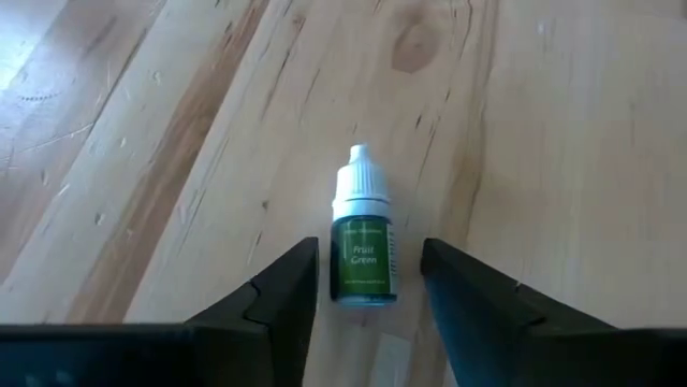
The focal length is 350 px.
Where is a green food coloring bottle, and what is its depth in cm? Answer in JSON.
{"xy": [365, 246], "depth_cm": 9.4}
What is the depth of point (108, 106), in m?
0.131
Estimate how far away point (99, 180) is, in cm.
12.1
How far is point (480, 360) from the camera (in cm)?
7.2
